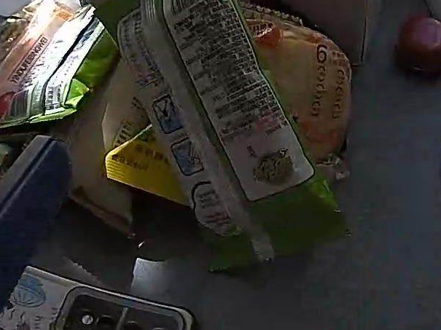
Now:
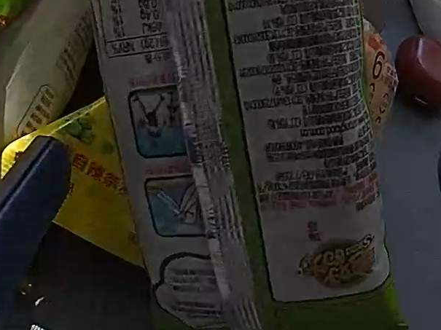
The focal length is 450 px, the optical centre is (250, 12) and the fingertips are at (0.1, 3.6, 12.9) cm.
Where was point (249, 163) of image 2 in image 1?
[211, 122]
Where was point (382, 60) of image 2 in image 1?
[325, 49]
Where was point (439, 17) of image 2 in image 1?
out of view
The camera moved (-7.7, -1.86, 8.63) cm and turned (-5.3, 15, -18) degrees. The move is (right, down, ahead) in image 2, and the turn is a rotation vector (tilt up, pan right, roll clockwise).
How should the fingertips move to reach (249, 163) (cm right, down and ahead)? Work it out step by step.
In image 1: (211, 122)
Lens distortion: small
With the camera's turn undone = (211, 122) rotated by (5.3, -15, 18) degrees = (62, 48)
Parallax in x = 62 − 249 = -187 px
Pixels from centre = 62 − 250 = -188 px
Depth = (focal length × move right − pixels from centre × move ahead) ÷ parallax = (450 × (-7.7) − (-188) × 8.63) ÷ (-187) = (-3465 − (-1622.44)) ÷ (-187) = -1842.56 ÷ (-187) = 9.9 cm
Right of the camera = (x − centre x) × depth ÷ focal length = (249 − 250) × 9.9 ÷ 450 = 0.0 cm
Down from the camera = (y − centre y) × depth ÷ focal length = (163 − 12) × 9.9 ÷ 450 = 3.3 cm
Offset = (right, down, depth) − fingertips = (0.0, 3.3, 9.9) − (0.1, 3.6, 12.9) = (-0.1, -0.3, -3.0) cm
If I closed now, would that point be between the fingertips? maybe
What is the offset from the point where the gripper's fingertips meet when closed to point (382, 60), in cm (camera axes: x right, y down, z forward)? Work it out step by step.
In image 1: (325, 49)
Lens distortion: small
With the camera's turn undone = (325, 49) rotated by (5.3, -15, 18) degrees = (200, 10)
Parallax in x = 200 − 382 = -182 px
Pixels from centre = 200 − 250 = -50 px
Depth = (focal length × move right − pixels from centre × move ahead) ÷ parallax = (450 × (-7.7) − (-50) × 8.63) ÷ (-182) = (-3465 − (-431.5)) ÷ (-182) = -3033.5 ÷ (-182) = 16.7 cm
Right of the camera ≈ 5.1 cm
Down from the camera ≈ 1.8 cm
Offset = (right, down, depth) − fingertips = (5.1, 1.8, 16.7) − (0.1, 3.6, 12.9) = (5.0, -1.8, 3.8) cm
If I closed now, would that point be between the fingertips? no
